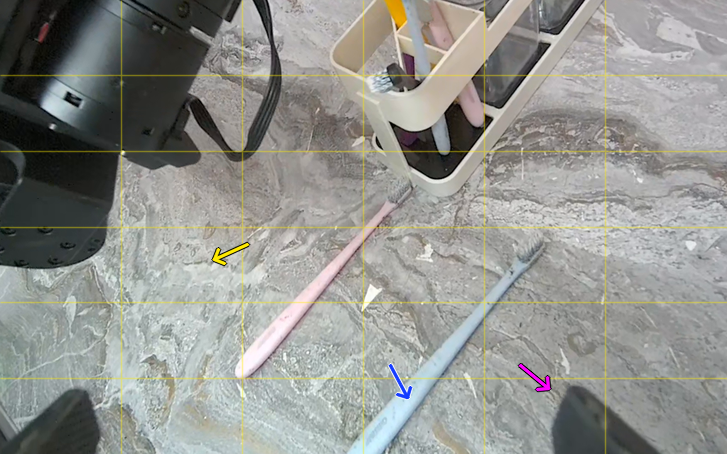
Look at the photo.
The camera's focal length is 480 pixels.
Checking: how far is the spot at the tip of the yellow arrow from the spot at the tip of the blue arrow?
20.6 centimeters

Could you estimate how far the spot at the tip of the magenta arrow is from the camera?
30.0 centimeters

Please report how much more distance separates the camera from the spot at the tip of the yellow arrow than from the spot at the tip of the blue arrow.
11.0 centimeters

